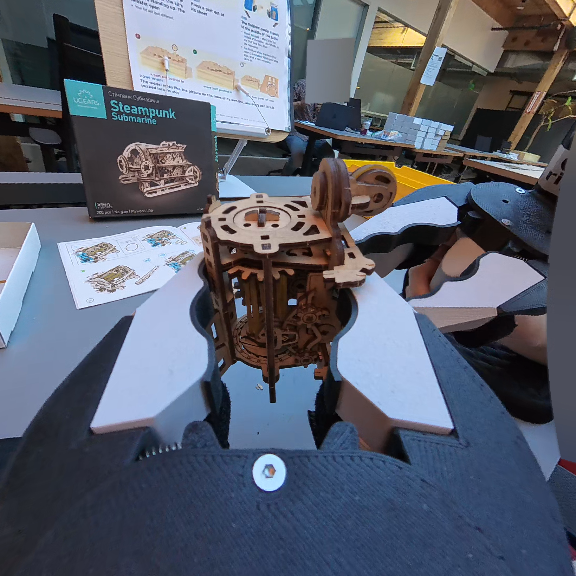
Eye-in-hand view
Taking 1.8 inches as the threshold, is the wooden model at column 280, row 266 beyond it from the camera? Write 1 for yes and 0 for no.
1
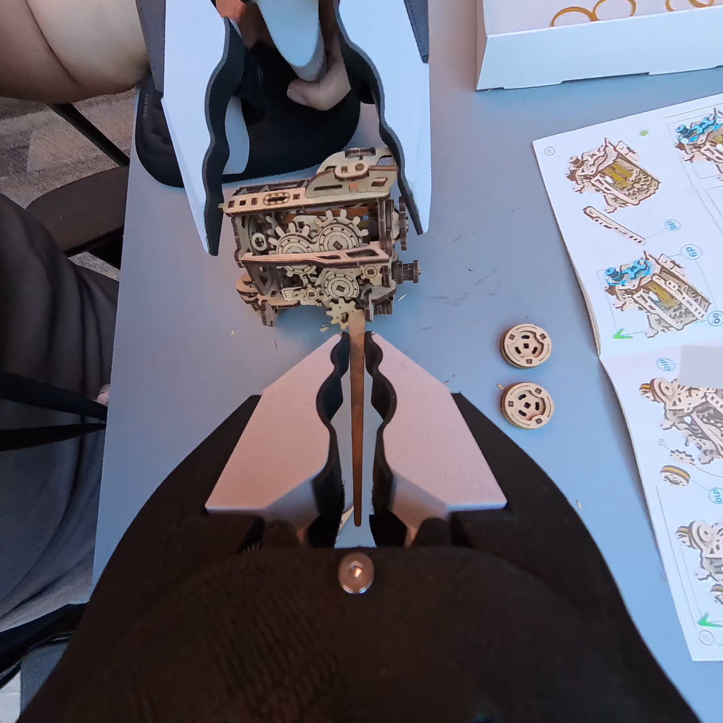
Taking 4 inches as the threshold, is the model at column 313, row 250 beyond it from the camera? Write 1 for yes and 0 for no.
1
